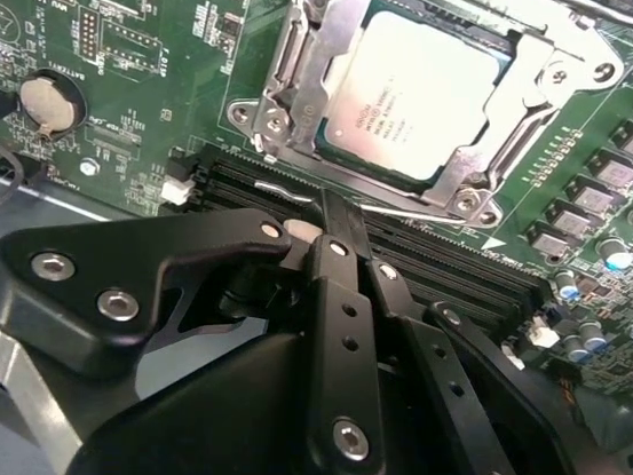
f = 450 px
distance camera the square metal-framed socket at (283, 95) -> About 14.6 centimeters from the camera.
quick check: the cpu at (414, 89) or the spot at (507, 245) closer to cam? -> It looks like the cpu at (414, 89) is nearer.
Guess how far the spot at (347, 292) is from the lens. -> It's roughly 9.8 centimeters from the lens.
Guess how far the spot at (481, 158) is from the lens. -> It's 14.6 centimeters away.
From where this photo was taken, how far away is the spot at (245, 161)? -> It's about 16.6 centimeters away.
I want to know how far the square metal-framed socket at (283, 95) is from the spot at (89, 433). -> 11.4 centimeters or so.
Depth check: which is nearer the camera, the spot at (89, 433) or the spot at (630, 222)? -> The spot at (89, 433) is nearer the lens.
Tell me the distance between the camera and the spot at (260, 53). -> Somewhere near 14.2 centimeters.
